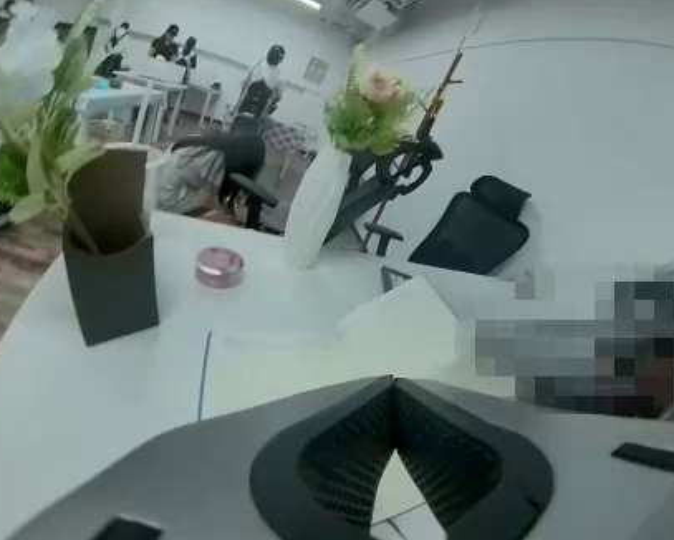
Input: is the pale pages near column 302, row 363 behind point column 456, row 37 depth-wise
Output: No
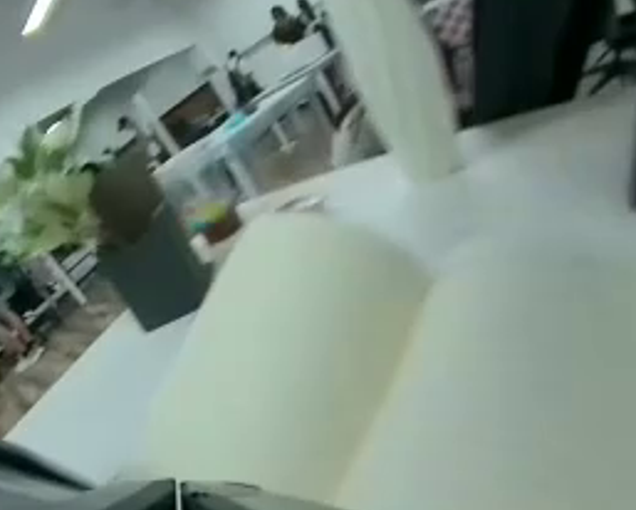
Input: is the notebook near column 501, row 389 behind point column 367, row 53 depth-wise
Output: No
